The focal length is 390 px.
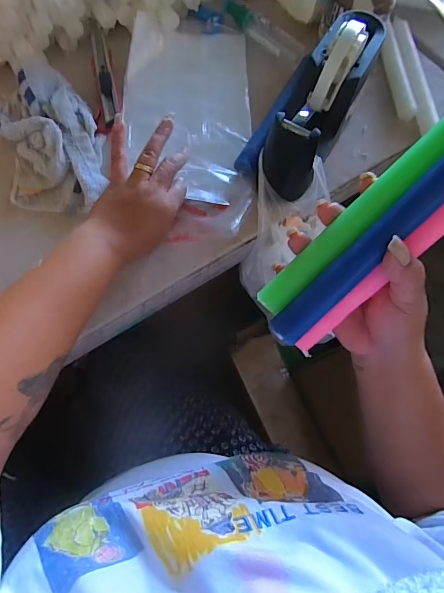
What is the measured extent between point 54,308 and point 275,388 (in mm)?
703

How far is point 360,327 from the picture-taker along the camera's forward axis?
30.8 cm

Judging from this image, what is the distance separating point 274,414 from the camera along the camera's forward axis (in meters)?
0.912

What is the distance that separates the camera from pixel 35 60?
46.4 centimetres

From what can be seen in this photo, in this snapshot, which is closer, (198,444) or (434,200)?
(434,200)

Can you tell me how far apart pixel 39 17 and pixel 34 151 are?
0.592ft

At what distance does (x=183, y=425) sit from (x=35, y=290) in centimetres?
26.5

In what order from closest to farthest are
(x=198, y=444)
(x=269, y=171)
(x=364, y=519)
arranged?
1. (x=364, y=519)
2. (x=269, y=171)
3. (x=198, y=444)

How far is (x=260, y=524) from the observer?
227mm

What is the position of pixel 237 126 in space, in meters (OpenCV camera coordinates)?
(0.018, -0.209, 0.461)

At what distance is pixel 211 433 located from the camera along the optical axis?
1.562ft

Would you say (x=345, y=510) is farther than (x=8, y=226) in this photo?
No

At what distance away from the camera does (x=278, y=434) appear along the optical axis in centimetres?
90.1

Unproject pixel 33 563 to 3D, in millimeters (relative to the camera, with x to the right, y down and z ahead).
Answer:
(-113, 158, 237)

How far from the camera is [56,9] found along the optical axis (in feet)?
1.449

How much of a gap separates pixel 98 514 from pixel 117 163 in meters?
0.295

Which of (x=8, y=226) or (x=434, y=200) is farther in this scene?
(x=8, y=226)

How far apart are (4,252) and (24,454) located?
0.284 m

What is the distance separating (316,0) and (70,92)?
344mm

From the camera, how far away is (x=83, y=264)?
1.074 feet

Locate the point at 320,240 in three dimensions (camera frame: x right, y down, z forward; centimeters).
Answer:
(7.0, -4.1, 27.6)

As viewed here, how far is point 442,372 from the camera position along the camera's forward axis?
1.240 meters

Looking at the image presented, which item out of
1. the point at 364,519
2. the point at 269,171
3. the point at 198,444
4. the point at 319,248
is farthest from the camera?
the point at 198,444
